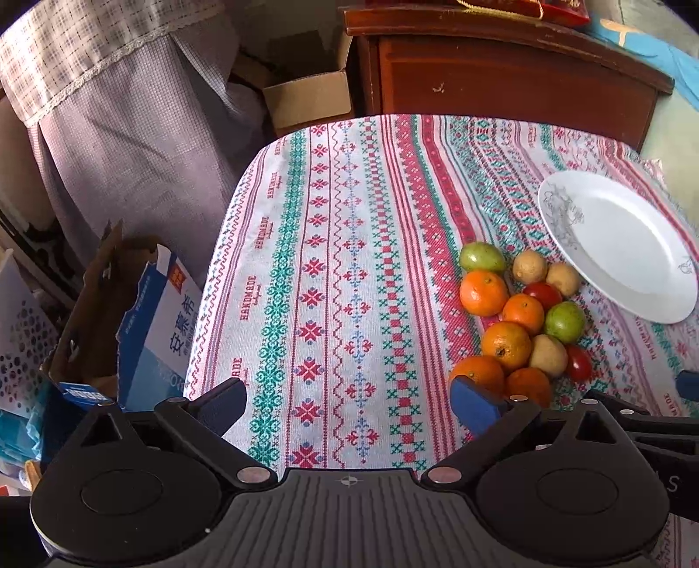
Q: Tell me the distance from the viewpoint to the spot at <254, 233>. [centimetres] No need to be exact. Just the number.
A: 28
Q: Depth of the spot at <427, 175> from the viewer, in centimetres? No need to be exact. Just the number.
A: 31
Q: How much distance separates the camera from the spot at <376, 65>, in centimetres? No need to be exact. Just the number.
A: 28
Q: What's the camera's distance to the spot at <379, 308>, in centimetres? No need to be exact. Just the number.
A: 23
Q: From this vantage point, how far off is the spot at <209, 84>, in centimetres? No need to be exact. Just the number.
A: 33
